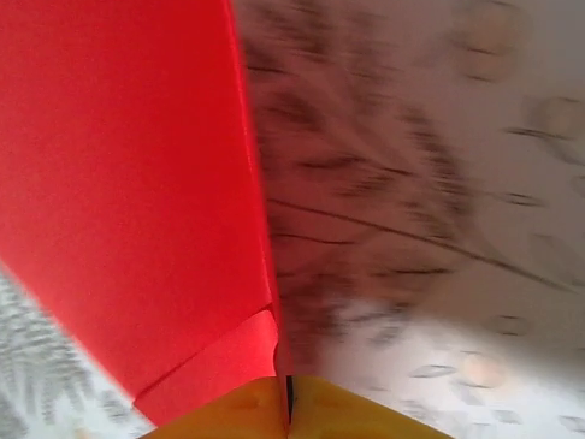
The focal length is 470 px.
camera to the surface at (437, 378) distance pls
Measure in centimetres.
10.8
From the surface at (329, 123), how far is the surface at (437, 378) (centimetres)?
6.4
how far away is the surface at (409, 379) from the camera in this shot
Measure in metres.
0.113
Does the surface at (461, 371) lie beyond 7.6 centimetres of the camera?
yes
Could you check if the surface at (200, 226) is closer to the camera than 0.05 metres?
no
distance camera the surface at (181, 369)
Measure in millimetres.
128
